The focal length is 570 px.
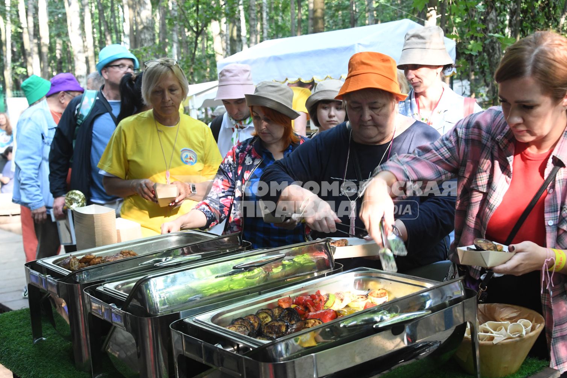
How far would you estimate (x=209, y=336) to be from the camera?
1.31 metres

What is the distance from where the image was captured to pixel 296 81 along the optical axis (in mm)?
7451

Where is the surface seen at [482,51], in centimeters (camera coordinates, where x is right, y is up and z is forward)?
(238, 165, 672)

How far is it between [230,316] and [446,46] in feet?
14.6

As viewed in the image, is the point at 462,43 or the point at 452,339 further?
the point at 462,43

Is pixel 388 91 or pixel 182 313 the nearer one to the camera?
pixel 182 313

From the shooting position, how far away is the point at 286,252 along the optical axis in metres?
1.85

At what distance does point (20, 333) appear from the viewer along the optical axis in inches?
84.9

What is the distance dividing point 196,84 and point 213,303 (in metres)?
13.6

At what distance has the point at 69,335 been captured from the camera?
1.83m

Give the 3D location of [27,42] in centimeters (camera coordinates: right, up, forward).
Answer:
(-1223, 702, 2806)

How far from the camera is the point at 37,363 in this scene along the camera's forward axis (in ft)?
6.22

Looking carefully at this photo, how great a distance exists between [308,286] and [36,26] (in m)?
41.7

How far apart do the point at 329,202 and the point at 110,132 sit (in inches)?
80.7

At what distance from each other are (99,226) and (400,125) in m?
1.31

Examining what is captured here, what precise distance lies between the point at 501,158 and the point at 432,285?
0.46m

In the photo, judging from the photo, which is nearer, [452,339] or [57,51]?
[452,339]

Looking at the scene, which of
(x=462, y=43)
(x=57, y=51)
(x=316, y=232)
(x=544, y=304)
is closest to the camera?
(x=544, y=304)

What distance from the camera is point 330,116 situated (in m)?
3.61

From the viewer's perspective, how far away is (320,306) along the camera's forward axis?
1.57 m

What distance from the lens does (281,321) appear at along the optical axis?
1410 mm

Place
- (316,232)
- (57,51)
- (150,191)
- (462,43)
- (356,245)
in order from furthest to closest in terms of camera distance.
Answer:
1. (57,51)
2. (462,43)
3. (150,191)
4. (316,232)
5. (356,245)

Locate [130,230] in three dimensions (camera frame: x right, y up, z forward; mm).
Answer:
(-678, -184, 2563)
